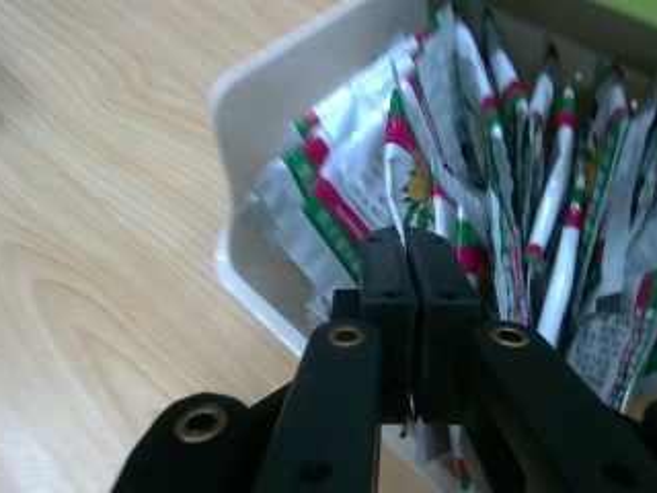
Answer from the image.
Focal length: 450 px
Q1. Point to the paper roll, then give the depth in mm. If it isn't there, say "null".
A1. null

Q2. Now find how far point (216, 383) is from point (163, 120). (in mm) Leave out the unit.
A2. 165

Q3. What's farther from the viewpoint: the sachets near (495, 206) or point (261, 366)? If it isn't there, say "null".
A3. point (261, 366)

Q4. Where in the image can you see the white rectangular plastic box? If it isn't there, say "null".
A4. (276, 97)

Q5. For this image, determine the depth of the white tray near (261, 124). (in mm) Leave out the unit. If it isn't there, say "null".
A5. 132

